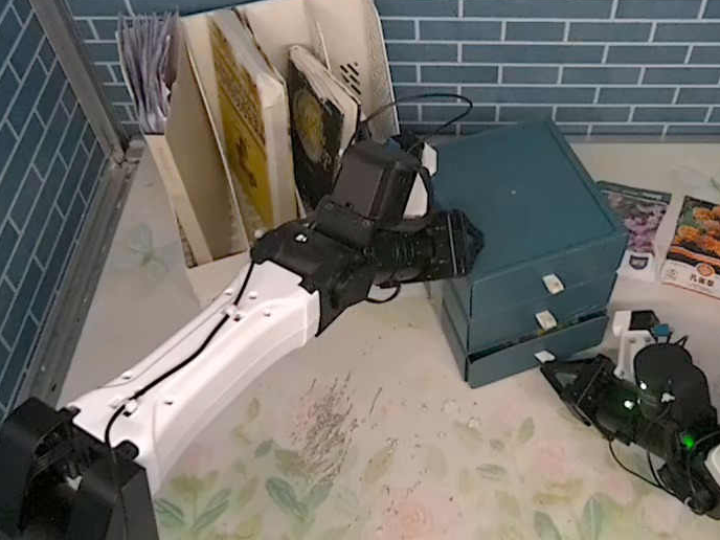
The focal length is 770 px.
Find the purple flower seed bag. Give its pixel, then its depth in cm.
(644, 209), 113.7 cm
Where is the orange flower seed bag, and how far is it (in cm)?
(707, 251), 109.7 cm
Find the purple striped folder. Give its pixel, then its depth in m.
(150, 40), 0.927 m
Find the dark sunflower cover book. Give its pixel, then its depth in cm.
(321, 106), 100.6 cm
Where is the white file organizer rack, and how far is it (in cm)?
(267, 94), 92.1 cm
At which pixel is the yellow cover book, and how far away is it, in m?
(256, 114), 0.930 m
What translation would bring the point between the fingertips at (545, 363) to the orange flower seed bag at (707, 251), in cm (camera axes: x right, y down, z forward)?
25.0, -12.7, 15.9
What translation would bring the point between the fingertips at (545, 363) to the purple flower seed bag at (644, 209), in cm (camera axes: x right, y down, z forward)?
16.9, -18.7, 19.9
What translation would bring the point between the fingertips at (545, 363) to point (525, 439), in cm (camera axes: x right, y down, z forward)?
-2.5, 8.8, -1.3
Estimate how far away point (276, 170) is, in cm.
100.1
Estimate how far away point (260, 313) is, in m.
0.54
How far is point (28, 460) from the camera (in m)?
0.44
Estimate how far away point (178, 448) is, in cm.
48.4
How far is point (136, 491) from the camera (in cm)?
42.7
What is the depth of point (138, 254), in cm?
110.1
